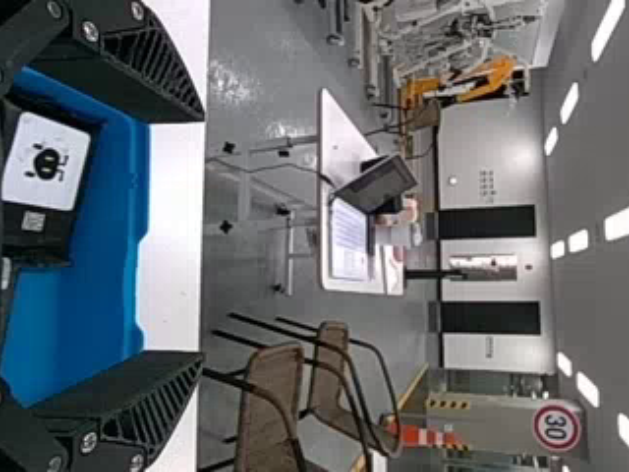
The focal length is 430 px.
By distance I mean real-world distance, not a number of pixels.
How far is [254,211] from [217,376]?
1105mm

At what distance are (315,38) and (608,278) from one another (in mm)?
4669

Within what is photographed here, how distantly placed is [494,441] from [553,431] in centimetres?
326.0

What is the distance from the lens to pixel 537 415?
4071 mm

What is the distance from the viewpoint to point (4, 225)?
33.7cm

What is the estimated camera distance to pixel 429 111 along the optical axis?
4552mm

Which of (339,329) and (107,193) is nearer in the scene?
(107,193)

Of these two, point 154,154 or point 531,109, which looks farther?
point 531,109

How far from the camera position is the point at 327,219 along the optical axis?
1.207 metres

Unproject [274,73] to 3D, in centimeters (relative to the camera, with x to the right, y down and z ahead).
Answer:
(-23.5, -97.3, 258.6)

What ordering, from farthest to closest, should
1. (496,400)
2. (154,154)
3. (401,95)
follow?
(496,400) > (401,95) > (154,154)

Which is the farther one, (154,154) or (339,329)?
(339,329)

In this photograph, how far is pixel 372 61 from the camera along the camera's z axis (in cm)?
437.5

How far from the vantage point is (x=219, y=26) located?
6.808 ft

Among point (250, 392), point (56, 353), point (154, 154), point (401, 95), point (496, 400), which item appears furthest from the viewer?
point (496, 400)

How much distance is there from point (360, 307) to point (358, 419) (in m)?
2.422

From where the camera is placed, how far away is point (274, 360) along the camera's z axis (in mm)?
1462

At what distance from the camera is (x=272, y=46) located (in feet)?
8.386

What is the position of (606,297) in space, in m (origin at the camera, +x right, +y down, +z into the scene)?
(3.799, 0.810, 5.171)

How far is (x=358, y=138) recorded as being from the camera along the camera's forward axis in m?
1.591

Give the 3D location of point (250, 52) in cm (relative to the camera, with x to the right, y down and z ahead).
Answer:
(-33.8, -99.2, 233.5)

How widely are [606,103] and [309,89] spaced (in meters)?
4.157

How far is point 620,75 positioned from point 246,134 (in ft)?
14.952
